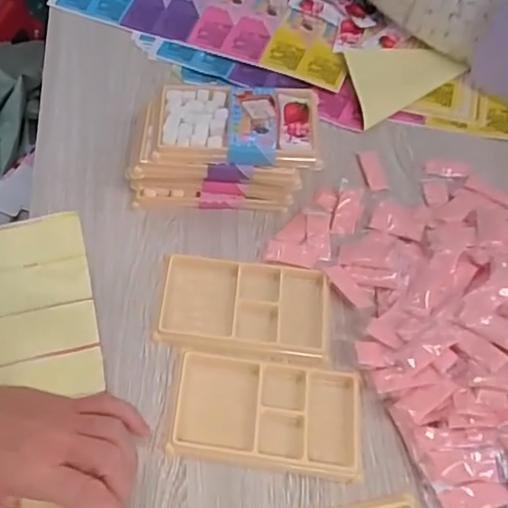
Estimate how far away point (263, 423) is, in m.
0.400
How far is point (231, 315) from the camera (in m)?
0.438
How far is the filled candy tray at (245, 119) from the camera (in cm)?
46.4
